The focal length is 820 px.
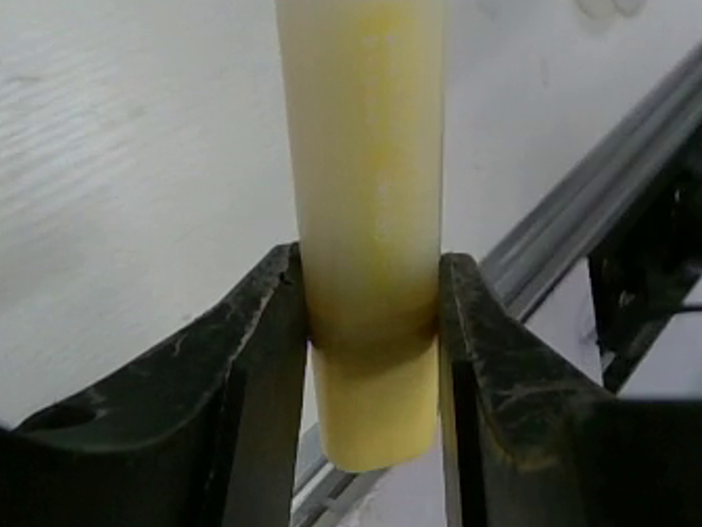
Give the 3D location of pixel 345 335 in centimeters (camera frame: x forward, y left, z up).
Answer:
(13.9, 0.1, -1.2)

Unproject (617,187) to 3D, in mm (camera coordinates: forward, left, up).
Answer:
(447, -148, 42)

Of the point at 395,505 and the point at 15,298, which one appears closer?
the point at 15,298

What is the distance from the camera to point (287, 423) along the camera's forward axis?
0.391 ft

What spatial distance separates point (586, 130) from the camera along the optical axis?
1.401ft

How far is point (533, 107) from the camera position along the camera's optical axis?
0.39 metres

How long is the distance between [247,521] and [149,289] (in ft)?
0.54

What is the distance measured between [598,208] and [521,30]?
113mm

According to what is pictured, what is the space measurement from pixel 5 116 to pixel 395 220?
0.13 metres

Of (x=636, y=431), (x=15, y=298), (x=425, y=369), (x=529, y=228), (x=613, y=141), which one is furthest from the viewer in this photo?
(x=613, y=141)

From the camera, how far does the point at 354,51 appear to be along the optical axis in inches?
4.26

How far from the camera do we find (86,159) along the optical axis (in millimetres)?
231

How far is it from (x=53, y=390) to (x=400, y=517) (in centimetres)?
16.4

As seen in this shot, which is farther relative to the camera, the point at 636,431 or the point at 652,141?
the point at 652,141

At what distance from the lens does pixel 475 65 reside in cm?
35.2

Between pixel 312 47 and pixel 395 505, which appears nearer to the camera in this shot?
pixel 312 47

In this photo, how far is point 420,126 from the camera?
118mm

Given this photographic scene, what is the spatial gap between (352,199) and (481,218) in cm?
25.2

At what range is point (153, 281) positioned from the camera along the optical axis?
251mm

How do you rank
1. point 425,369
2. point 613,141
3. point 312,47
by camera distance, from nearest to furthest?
point 312,47, point 425,369, point 613,141

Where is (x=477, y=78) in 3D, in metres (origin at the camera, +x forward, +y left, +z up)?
(0.354, -0.056, 0.082)

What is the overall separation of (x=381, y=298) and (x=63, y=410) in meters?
0.06

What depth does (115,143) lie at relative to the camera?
0.777ft
